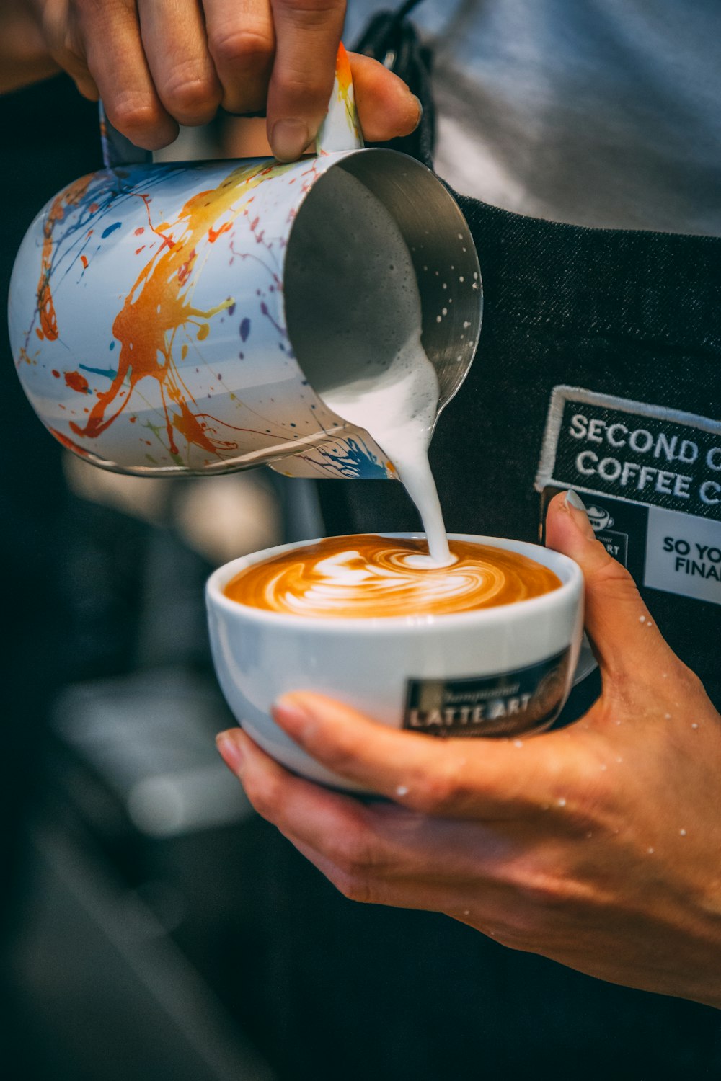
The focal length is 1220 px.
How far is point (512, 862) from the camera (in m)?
0.337
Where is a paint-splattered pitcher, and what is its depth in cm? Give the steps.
Location: (214, 309)
Endpoints: (16, 361), (470, 241)
Span in pixels = sqrt((470 - 16)^2 + (361 - 241)^2) = 470 px
Physical span: about 13.6 cm
Depth = focal length * physical span / span in pixels = 1220 * 13.6 / 470 = 35.3 cm
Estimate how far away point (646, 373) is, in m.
0.415
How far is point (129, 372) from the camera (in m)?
0.351
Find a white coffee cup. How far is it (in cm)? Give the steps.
Location: (403, 659)
Endpoints: (215, 669), (578, 653)
Span in pixels = sqrt((578 - 215)^2 + (669 - 653)^2) = 363 px
Physical span: about 9.4 cm
Depth = focal length * physical span / span in pixels = 1220 * 9.4 / 363 = 31.6 cm
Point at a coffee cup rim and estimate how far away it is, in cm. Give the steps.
Location: (400, 622)
Endpoints: (209, 599), (582, 583)
Span in pixels = sqrt((582 - 209)^2 + (599 - 583)^2) = 373 px
Physical span: about 9.9 cm
Depth = focal length * physical span / span in pixels = 1220 * 9.9 / 373 = 32.4 cm
